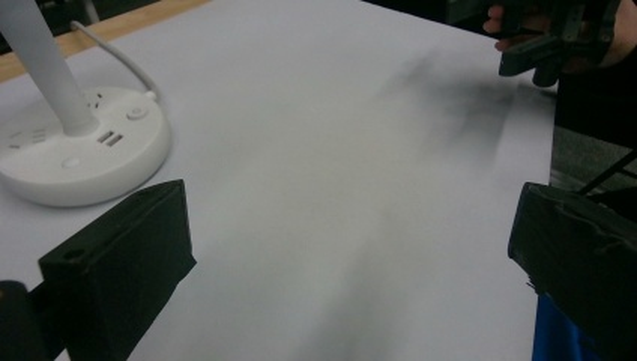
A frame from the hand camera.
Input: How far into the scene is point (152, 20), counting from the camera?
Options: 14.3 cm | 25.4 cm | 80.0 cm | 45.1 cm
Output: 45.1 cm
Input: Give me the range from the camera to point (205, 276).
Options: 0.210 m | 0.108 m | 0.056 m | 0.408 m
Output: 0.210 m
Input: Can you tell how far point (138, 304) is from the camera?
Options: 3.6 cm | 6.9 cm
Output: 6.9 cm
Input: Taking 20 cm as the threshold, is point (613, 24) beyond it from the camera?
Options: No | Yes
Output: Yes
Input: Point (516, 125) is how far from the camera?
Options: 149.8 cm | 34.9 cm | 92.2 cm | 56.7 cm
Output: 34.9 cm
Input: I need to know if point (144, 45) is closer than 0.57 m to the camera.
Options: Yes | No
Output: Yes
